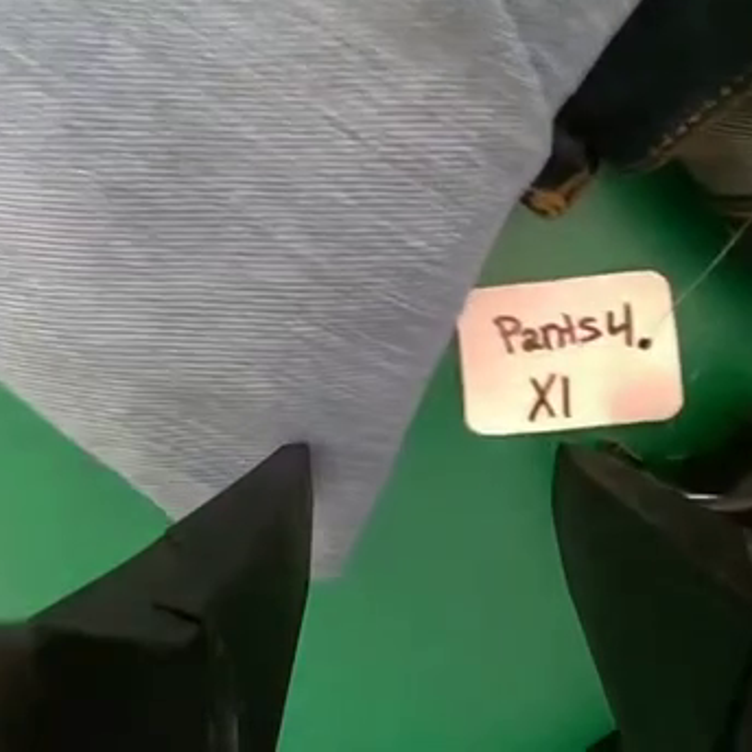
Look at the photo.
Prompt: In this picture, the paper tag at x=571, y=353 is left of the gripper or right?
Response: Right

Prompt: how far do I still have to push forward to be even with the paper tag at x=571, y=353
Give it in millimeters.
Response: 59 mm

